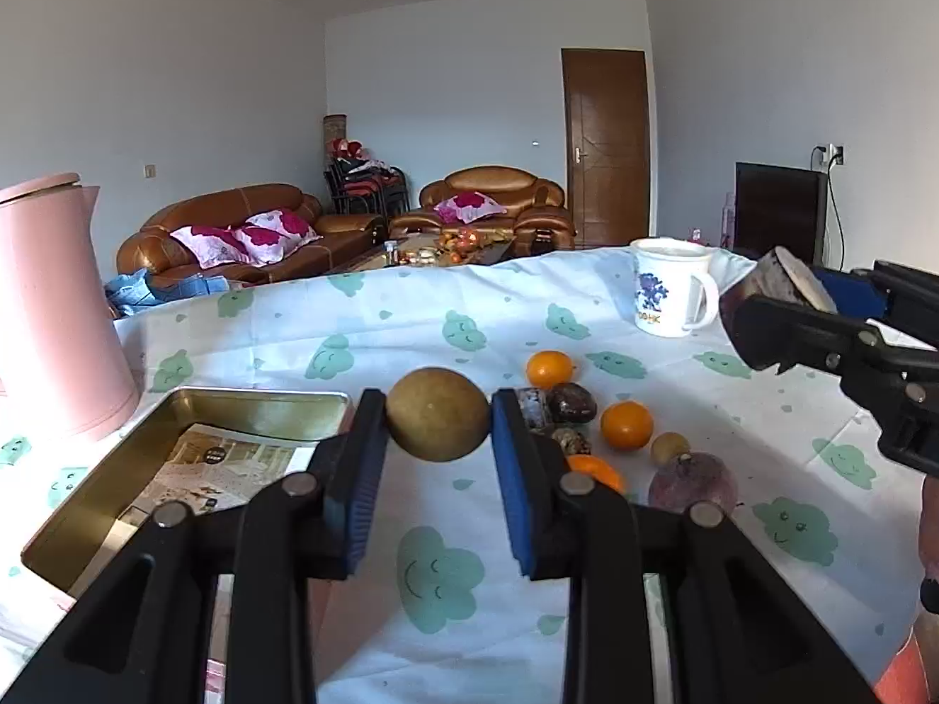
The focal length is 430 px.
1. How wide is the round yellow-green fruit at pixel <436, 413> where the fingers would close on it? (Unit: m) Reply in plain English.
The real width of the round yellow-green fruit at pixel <436, 413> is roughly 0.026 meters.
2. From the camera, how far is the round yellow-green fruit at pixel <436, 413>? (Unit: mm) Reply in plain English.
The depth of the round yellow-green fruit at pixel <436, 413> is 105 millimeters.
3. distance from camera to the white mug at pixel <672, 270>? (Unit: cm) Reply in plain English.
The white mug at pixel <672, 270> lies at roughly 40.9 centimeters from the camera.
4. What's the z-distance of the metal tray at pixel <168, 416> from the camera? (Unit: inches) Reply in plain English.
The distance between the lens and the metal tray at pixel <168, 416> is 10.7 inches.
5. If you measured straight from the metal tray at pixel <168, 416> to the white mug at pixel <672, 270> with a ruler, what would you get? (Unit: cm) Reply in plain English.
A string stretched from the metal tray at pixel <168, 416> to the white mug at pixel <672, 270> would measure 48.4 centimeters.
